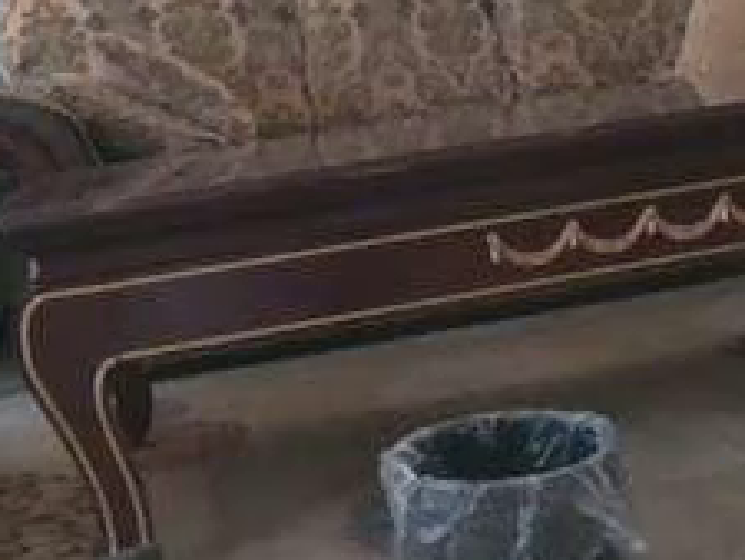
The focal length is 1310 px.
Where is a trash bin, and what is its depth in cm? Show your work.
Position in the image: (508, 502)
Endpoints: (395, 545), (640, 545)
Size in pixels = 640 - 395 = 245 px
Actual size ≈ 21.9 cm
Depth = focal length * actual size / size in pixels = 1310 * 21.9 / 245 = 117.1 cm
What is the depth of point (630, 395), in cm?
224.7
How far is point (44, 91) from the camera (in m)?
2.78
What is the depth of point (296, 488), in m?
2.02
